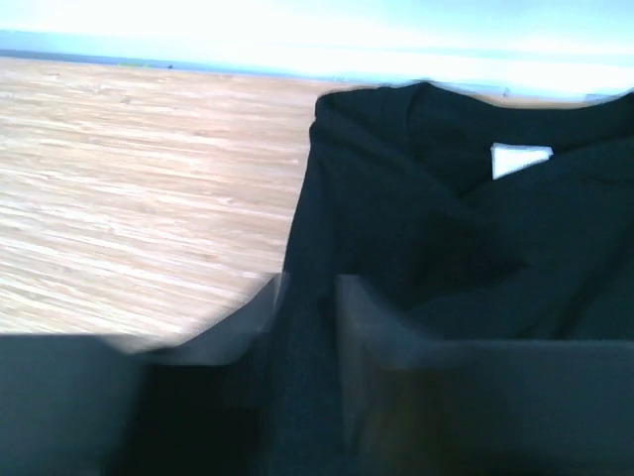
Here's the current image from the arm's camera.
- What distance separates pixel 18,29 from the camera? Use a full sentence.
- Pixel 18,29 has a depth from the camera of 369 mm.
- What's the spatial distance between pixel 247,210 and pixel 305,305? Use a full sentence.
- The distance separating pixel 247,210 and pixel 305,305 is roughly 85 mm.
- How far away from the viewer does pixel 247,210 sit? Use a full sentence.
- The camera is separated from pixel 247,210 by 291 mm.
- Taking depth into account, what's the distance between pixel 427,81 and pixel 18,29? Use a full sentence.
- The estimated distance from pixel 18,29 to pixel 427,81 is 388 mm.
